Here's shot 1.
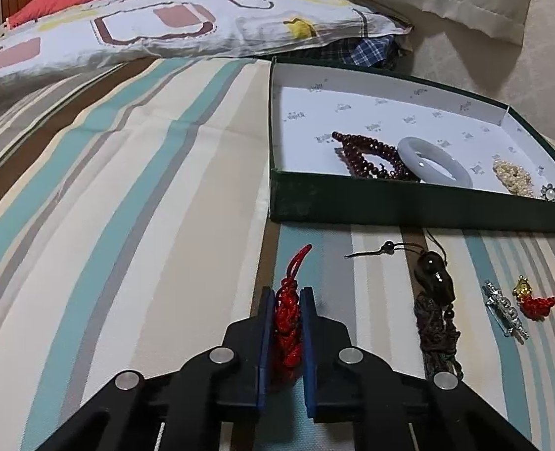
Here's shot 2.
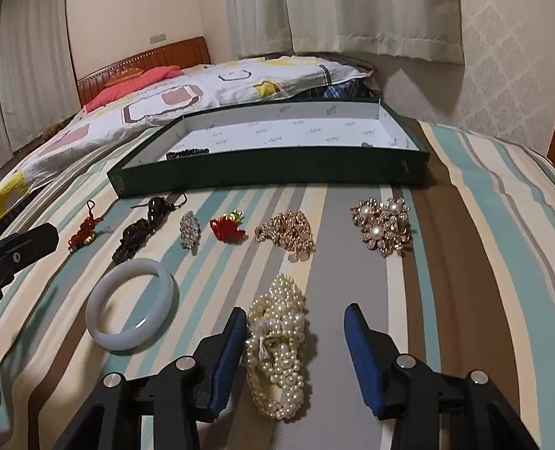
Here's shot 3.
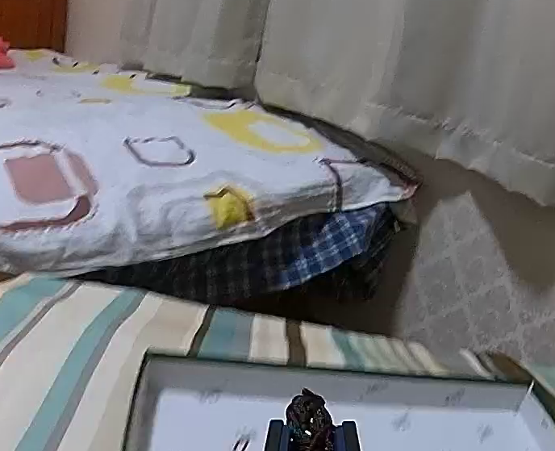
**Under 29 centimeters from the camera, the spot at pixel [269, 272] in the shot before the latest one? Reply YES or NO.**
YES.

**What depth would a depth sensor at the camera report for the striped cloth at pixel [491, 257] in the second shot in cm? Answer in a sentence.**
In camera coordinates, the striped cloth at pixel [491, 257] in the second shot has a depth of 13.4 centimeters.

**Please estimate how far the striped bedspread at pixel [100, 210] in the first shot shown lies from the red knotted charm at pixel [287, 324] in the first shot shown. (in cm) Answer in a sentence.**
The estimated distance from the red knotted charm at pixel [287, 324] in the first shot shown to the striped bedspread at pixel [100, 210] in the first shot shown is 13.7 centimeters.

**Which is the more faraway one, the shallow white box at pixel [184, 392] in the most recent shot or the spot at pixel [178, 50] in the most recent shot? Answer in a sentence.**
Out of the shallow white box at pixel [184, 392] in the most recent shot and the spot at pixel [178, 50] in the most recent shot, the one further from the camera is the spot at pixel [178, 50] in the most recent shot.

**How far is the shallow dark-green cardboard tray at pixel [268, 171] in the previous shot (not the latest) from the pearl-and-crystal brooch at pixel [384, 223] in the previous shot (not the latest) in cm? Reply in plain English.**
Straight-line distance, the shallow dark-green cardboard tray at pixel [268, 171] in the previous shot (not the latest) to the pearl-and-crystal brooch at pixel [384, 223] in the previous shot (not the latest): 11.1 centimeters.

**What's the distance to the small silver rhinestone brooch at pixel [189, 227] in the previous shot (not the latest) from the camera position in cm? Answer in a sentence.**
The camera is separated from the small silver rhinestone brooch at pixel [189, 227] in the previous shot (not the latest) by 18.7 centimeters.

